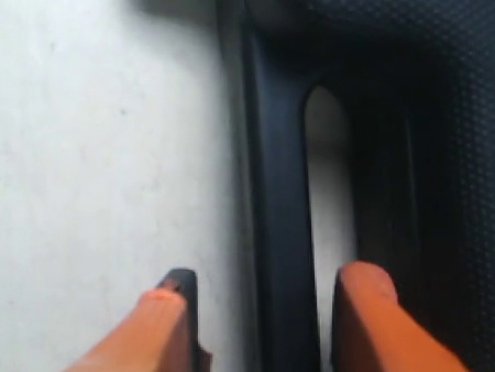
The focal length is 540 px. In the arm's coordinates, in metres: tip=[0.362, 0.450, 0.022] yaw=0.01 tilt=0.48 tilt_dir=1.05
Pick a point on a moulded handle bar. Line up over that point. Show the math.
Moulded handle bar: at (279, 196)
Going straight down, the gripper lands at: (268, 306)
Gap right in the image ~ -0.001 m
Gap up in the image ~ 0.024 m
Image right, in the arm's axes = (cos(yaw), sin(yaw)) = (cos(0.01), sin(0.01)) = (1.000, 0.010)
Image up, in the arm's axes = (-sin(yaw), cos(yaw)) = (-0.010, 1.000)
Move = gap right * image right + gap up * image up = -0.001 * (1.000, 0.010) + 0.024 * (-0.010, 1.000) = (-0.001, 0.024) m
Goal = tip + move = (0.362, 0.450) + (-0.001, 0.024) = (0.361, 0.474) m
Distance to move = sqrt((-0.001)**2 + 0.024**2) = 0.024 m
Lined up before the move (within 0.02 m)? 0.024 >= 0.02, so no
